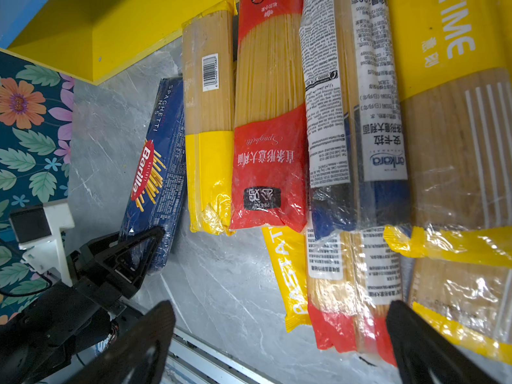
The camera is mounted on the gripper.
### What lateral and vertical jog brings the TCP onto the line toward the red-ended pack @ <270, 166>? Give it in meters. No need to be exact.
left: 0.01 metres and up: 0.01 metres

### What's the horizontal offset of the yellow pack @ <285, 243> from the tool tip in this view? Give it in meters. No need to be exact.
right: 0.01 metres

